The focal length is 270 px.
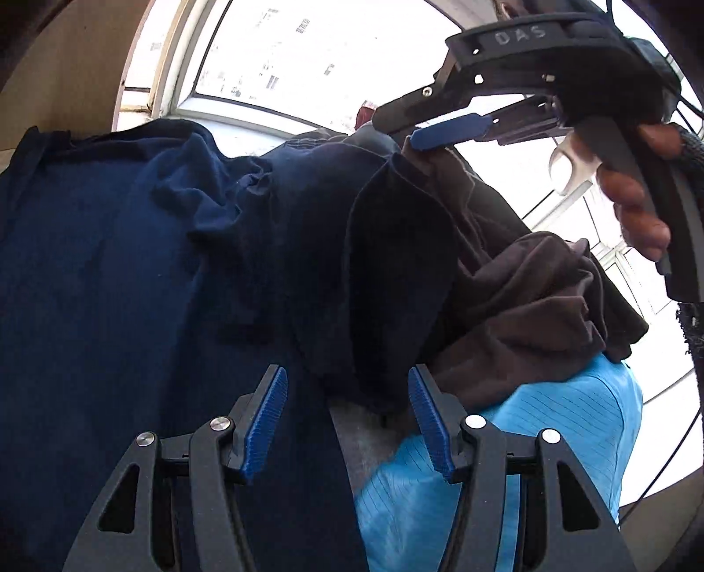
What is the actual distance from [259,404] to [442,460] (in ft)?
0.198

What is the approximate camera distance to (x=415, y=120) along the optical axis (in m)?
0.138

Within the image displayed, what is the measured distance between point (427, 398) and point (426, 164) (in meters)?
0.133

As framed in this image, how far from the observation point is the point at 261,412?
79mm

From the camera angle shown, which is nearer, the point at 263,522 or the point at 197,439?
the point at 197,439

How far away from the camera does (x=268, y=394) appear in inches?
3.48

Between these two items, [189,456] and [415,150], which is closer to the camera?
[189,456]

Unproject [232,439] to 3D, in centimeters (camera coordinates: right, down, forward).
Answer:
(-3.5, 4.3, 6.7)

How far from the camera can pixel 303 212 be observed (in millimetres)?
152

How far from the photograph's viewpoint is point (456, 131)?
12.9cm

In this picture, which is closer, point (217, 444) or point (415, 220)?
point (217, 444)

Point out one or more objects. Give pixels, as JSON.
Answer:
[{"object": "navy garment", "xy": [110, 286]}]

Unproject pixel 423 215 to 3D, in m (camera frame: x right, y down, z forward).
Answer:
(0.038, -0.042, 0.132)

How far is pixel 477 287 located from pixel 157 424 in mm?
202

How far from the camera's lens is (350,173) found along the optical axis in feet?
0.505

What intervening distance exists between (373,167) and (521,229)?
12.5cm

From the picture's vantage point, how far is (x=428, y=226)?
0.433ft

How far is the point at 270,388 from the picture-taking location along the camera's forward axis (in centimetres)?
9.2
